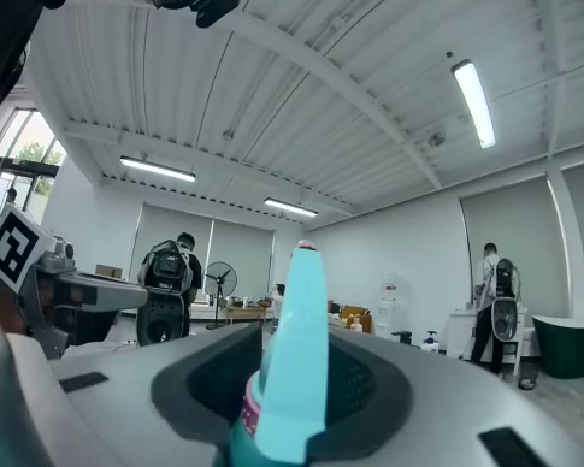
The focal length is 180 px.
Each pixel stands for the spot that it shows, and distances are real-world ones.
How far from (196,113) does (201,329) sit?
142.97 inches

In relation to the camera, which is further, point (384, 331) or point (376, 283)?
point (376, 283)

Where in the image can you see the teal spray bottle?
[293, 329]

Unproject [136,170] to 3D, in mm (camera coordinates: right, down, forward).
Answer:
(-2987, -1239, 2748)

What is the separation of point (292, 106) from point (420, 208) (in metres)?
2.75

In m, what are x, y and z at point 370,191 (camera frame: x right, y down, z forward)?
(1.506, -0.802, 3.303)

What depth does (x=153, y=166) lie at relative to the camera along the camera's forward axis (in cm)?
210.4

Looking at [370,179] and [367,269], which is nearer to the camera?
[370,179]

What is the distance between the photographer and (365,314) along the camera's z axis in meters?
3.29

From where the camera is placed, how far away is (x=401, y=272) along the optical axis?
117.25 inches

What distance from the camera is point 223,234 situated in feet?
14.40

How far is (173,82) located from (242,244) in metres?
3.77

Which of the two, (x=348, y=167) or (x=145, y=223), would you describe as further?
(x=145, y=223)

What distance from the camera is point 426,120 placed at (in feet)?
5.11

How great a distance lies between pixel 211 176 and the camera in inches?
121.00

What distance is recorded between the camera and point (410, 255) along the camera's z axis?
290.7cm

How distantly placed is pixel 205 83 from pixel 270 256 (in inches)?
163.85

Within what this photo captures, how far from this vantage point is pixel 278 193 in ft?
12.09
